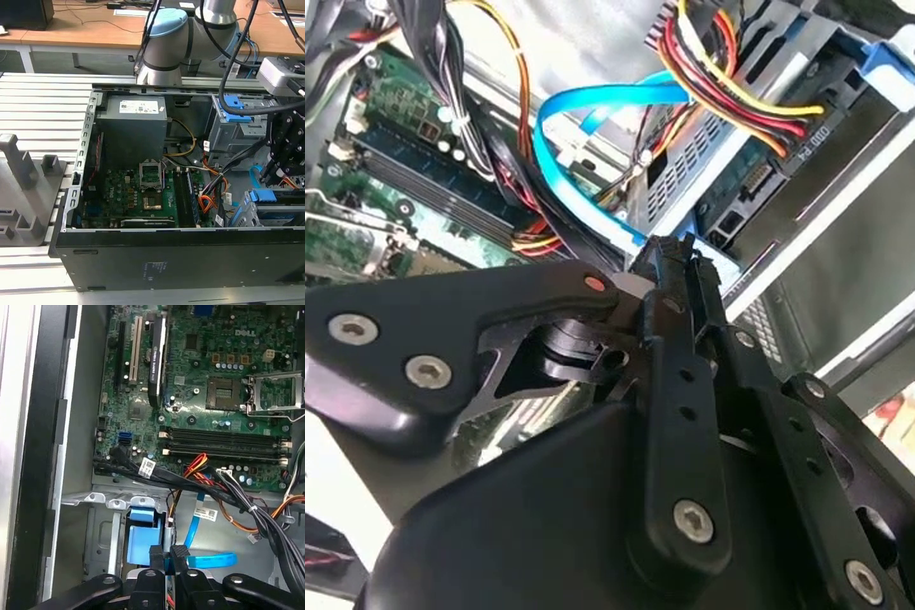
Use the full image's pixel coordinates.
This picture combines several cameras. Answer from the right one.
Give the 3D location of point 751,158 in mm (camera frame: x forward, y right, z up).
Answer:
(164, 47, 49)

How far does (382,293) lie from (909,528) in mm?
98

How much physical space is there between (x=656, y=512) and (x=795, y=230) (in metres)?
0.130

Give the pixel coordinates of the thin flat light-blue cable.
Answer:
(545, 154)

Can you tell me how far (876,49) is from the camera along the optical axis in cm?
13.1

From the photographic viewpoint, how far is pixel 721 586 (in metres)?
0.064

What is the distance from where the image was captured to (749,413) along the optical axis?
0.318 ft

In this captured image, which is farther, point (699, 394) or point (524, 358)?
point (524, 358)

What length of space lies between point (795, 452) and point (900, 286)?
150mm

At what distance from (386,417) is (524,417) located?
10.52 inches

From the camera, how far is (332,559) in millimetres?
294

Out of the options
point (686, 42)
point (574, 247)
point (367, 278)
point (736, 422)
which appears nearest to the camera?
point (736, 422)

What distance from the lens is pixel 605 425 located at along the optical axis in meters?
0.080

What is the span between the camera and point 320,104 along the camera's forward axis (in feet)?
0.931

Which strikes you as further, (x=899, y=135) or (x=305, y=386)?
(x=899, y=135)

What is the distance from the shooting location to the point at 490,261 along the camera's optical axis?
34.2cm

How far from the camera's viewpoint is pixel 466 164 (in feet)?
0.956

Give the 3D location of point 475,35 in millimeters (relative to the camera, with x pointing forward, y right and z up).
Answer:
(271, -71, 144)
